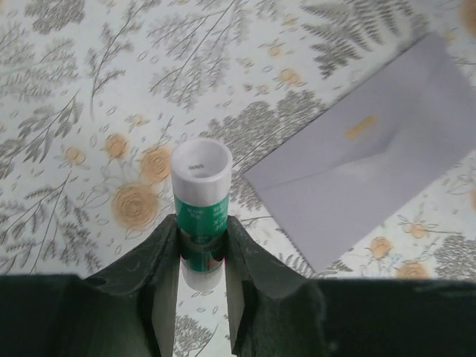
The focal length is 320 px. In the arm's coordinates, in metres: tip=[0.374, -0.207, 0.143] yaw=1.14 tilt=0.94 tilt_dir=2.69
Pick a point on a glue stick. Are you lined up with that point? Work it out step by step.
Glue stick: at (200, 156)
Going straight down, the gripper lands at: (202, 222)
Gap right in the picture ≈ -0.002 m
Gap up in the picture ≈ 0.023 m
Picture right, in the arm's axes = (cos(yaw), sin(yaw)) = (cos(1.14), sin(1.14)) = (0.418, 0.909)
Picture up, in the arm's axes = (-sin(yaw), cos(yaw)) = (-0.909, 0.418)
Move = gap right · picture right + gap up · picture up = -0.002 · (0.418, 0.909) + 0.023 · (-0.909, 0.418) = (-0.022, 0.008) m
New position = tip + move = (0.374, -0.207) + (-0.022, 0.008) = (0.352, -0.199) m
Length of the move = √((-0.022)² + 0.008²) = 0.023 m
Lined up (within 0.02 m)? 0.023 ≥ 0.02, so no
